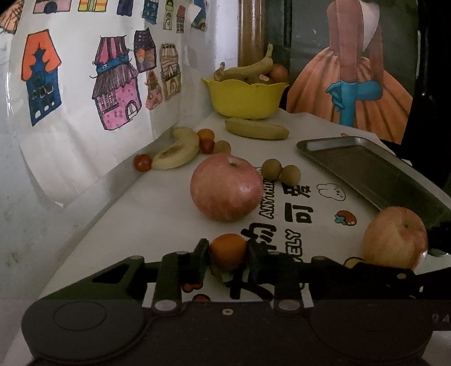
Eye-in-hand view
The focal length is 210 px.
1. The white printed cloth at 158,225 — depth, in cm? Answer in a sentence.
The estimated depth of the white printed cloth at 158,225 from the camera is 19.3 cm.
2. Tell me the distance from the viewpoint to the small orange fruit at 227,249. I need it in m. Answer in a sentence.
The camera is separated from the small orange fruit at 227,249 by 0.130 m.
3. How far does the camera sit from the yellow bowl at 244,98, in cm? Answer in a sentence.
The estimated depth of the yellow bowl at 244,98 from the camera is 41.9 cm.
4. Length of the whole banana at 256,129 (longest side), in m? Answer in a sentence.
Along its longest axis, the whole banana at 256,129 measures 0.127 m.
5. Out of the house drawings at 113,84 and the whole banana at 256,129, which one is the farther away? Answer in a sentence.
Out of the house drawings at 113,84 and the whole banana at 256,129, the one further from the camera is the whole banana.
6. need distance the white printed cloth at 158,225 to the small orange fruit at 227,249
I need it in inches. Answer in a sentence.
As the crow flies, the white printed cloth at 158,225 to the small orange fruit at 227,249 is 3.6 in.
